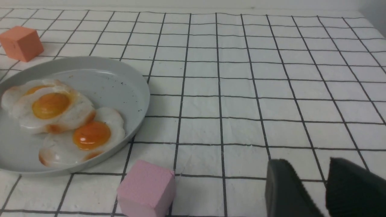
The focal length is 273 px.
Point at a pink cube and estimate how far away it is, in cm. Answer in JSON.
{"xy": [146, 188], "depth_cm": 21.3}
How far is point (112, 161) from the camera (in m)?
0.271
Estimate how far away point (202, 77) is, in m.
0.375
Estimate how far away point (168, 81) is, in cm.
36.7
